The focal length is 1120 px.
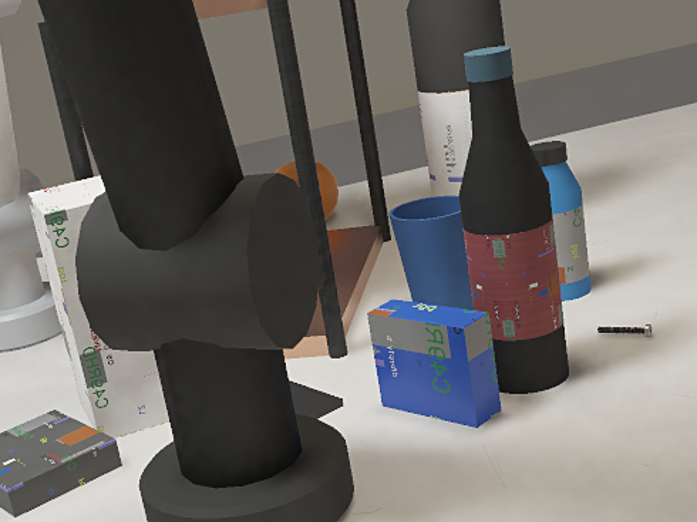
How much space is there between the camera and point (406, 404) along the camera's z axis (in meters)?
0.777

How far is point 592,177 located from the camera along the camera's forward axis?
1293 millimetres

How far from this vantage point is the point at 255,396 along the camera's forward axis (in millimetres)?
627

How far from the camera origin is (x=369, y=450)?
0.734 metres

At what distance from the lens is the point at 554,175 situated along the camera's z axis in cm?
91.1

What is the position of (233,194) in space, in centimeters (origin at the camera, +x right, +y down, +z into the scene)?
(-6.1, -3.6, 59.5)

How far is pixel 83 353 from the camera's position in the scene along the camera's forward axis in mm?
787

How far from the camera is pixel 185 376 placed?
621 mm

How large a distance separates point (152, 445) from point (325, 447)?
0.175 metres

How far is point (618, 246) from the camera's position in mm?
1046

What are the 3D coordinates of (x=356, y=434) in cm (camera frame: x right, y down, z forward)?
(0.5, 11.7, 75.8)
